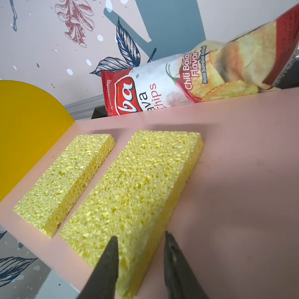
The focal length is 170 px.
Q1. Is the yellow sponge at (131, 197) beyond where the jaws end up after a 0.02 m advance along their pointing direction?
A1. Yep.

Q2. The yellow sponge at (131, 197), left or right of the fingertips, and how much? Answer in a sentence.
A2. In the left-right direction, the yellow sponge at (131, 197) is displaced from the claw by 0.007 m left.

